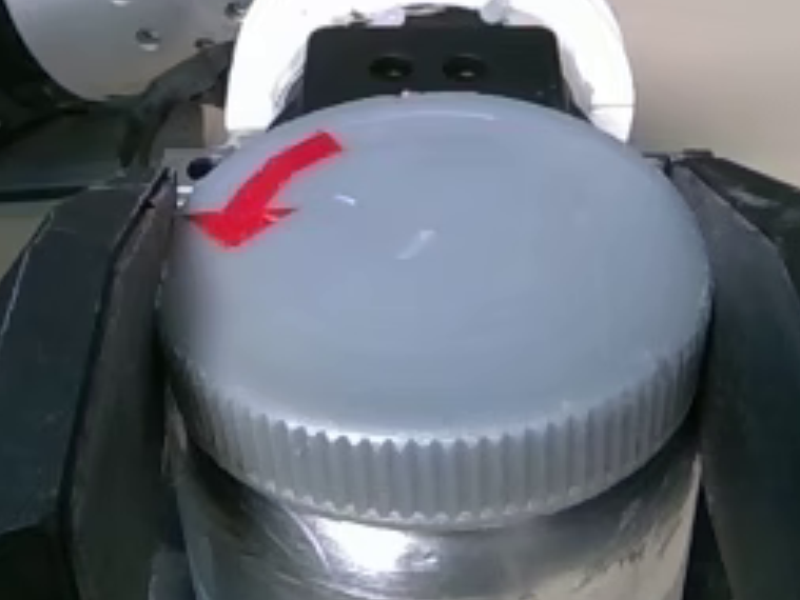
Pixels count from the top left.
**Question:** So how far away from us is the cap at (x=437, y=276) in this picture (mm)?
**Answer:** 115 mm

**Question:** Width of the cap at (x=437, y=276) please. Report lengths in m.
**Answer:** 0.049 m

